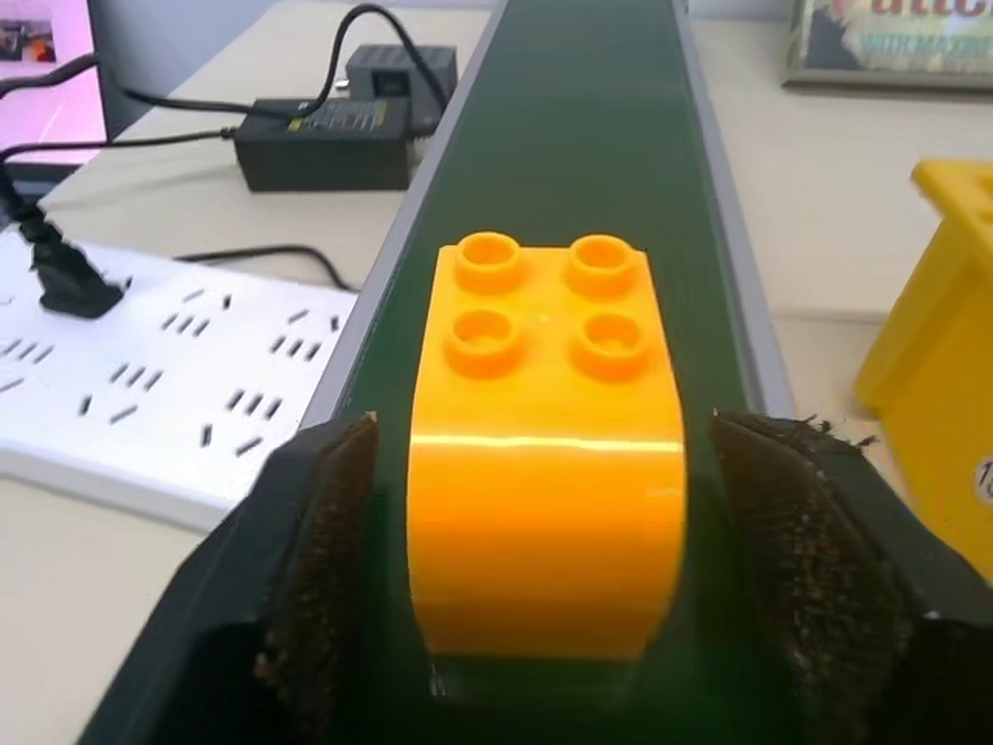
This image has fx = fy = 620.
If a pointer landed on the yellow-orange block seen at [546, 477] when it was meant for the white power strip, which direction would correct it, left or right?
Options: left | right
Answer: left
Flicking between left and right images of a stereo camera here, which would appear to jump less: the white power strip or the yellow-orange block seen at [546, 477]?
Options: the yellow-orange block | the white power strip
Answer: the white power strip
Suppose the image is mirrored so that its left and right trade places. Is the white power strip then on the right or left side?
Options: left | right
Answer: right
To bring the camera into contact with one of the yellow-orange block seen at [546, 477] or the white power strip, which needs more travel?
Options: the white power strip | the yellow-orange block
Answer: the white power strip
